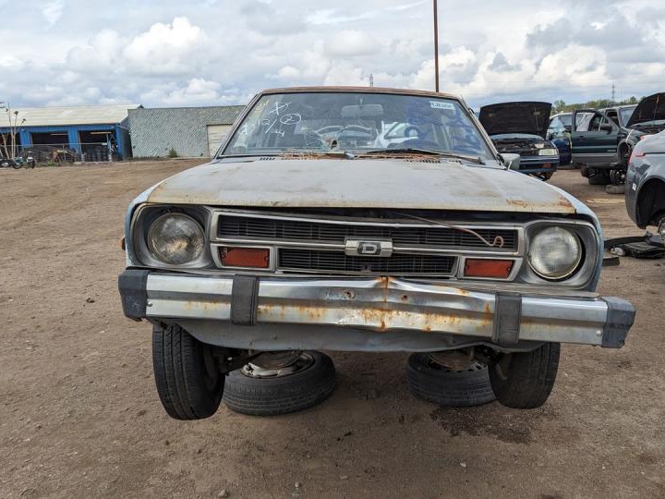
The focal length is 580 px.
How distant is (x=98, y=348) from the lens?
3.99 meters

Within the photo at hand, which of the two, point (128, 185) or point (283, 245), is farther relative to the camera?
point (128, 185)

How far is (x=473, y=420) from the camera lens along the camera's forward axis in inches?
115

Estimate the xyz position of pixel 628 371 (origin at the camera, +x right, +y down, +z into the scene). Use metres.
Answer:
(1.81, 0.74, 3.43)

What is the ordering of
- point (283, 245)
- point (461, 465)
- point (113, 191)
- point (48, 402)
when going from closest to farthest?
point (283, 245)
point (461, 465)
point (48, 402)
point (113, 191)

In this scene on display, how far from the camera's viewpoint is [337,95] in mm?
3643

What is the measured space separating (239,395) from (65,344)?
1.73 meters

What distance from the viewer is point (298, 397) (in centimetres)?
301

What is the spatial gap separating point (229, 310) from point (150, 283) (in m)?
0.31

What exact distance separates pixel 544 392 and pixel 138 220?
70.9 inches

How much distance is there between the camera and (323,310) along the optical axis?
202 centimetres

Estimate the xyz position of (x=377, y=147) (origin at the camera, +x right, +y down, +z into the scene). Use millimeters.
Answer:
(256, -578, 3279)

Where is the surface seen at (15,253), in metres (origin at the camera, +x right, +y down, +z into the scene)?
(-3.85, 0.05, 7.36)

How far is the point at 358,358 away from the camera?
3.79 meters

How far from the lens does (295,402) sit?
3003mm

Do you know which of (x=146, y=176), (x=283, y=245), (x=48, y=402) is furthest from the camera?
(x=146, y=176)

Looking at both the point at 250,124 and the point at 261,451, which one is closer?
the point at 261,451

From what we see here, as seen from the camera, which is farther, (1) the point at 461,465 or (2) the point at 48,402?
(2) the point at 48,402

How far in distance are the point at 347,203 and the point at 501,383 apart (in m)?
1.16

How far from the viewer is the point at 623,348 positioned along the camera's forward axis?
148 inches

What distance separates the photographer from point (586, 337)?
2.01 metres

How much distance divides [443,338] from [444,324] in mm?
126

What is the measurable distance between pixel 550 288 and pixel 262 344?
3.59ft
